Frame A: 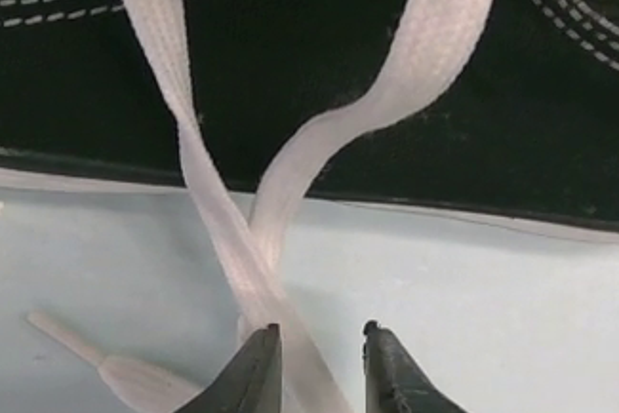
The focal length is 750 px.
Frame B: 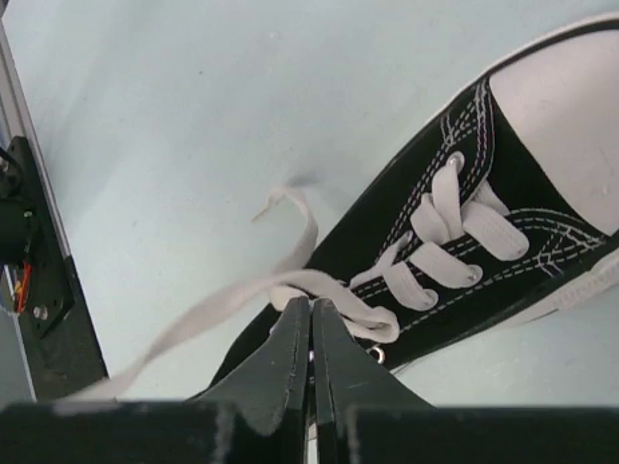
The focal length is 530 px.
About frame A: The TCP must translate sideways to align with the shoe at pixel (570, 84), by 4 cm right.
